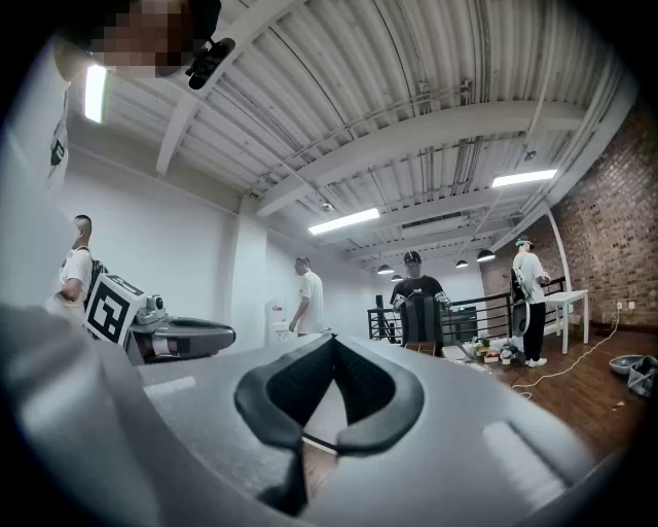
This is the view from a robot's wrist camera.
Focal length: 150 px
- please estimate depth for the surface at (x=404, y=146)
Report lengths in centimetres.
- 130.2cm
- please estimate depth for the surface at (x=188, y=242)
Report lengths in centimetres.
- 167.0cm
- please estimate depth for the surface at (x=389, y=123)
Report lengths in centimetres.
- 134.7cm
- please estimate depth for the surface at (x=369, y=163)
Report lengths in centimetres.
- 153.8cm
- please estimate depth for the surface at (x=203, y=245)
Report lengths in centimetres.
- 184.0cm
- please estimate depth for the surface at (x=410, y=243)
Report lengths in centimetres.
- 436.9cm
